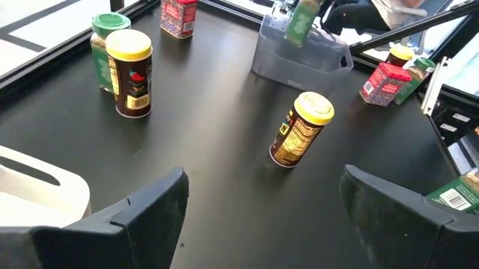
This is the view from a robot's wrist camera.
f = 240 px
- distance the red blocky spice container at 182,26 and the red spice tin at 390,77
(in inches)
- 20.5 in.
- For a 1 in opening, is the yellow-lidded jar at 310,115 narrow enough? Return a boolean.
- False
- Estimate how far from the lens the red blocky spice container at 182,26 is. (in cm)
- 58.0 cm.
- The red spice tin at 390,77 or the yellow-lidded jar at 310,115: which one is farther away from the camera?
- The red spice tin.
